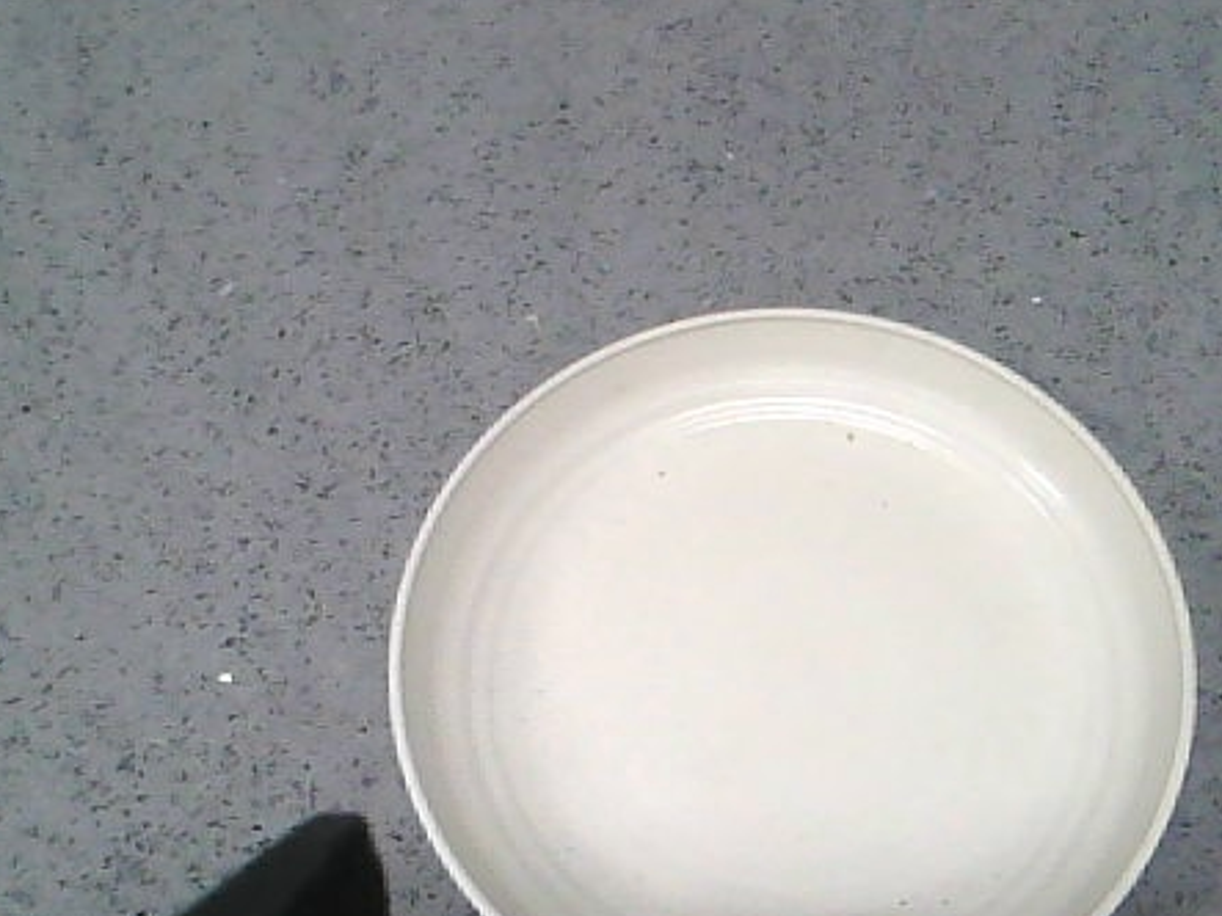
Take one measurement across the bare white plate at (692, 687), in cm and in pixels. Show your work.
True size ≈ 19.0 cm
Endpoints: (391, 707), (1192, 654)
Size in pixels = sqrt((1192 - 391)^2 + (707 - 654)^2) = 803 px
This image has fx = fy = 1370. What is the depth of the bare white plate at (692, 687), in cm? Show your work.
Depth = focal length * true size / size in pixels = 1370 * 19.0 / 803 = 32.4 cm
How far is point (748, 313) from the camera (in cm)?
37.7
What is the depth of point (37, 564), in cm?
36.3
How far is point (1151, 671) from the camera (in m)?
0.34
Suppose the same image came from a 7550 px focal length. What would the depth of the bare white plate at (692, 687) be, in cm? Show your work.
Depth = focal length * true size / size in pixels = 7550 * 19.0 / 803 = 178.6 cm
